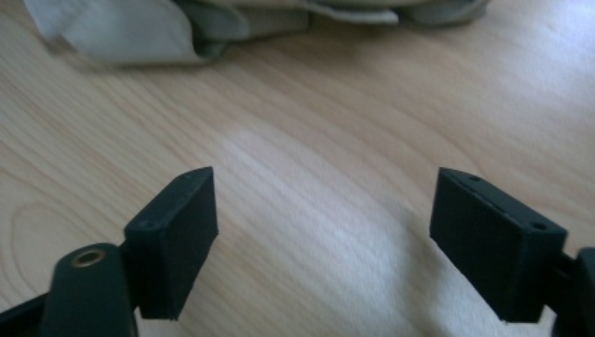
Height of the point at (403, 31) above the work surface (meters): 0.000
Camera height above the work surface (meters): 0.111
